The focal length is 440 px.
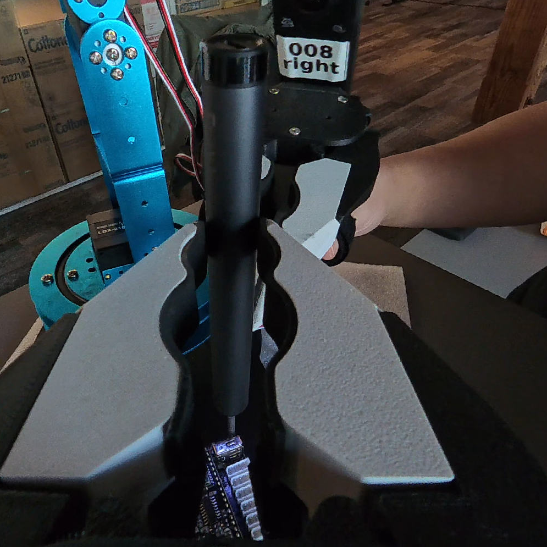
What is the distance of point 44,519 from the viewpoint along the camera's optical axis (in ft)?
0.187

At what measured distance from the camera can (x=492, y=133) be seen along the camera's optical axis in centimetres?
36.1

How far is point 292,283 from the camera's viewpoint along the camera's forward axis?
10.5 cm

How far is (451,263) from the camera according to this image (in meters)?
0.946

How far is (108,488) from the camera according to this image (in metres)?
0.063

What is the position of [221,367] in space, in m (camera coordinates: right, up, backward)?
(-0.021, -0.035, -0.164)

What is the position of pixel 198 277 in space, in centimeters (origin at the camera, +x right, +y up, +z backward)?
(-2.3, -0.1, -12.8)

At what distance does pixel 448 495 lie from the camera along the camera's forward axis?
6.5 centimetres

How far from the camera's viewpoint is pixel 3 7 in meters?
1.909

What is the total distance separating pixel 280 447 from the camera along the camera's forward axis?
7.2cm

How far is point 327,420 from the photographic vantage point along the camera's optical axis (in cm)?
7.3

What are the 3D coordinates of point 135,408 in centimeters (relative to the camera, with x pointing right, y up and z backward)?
(-2.4, -2.3, -7.3)
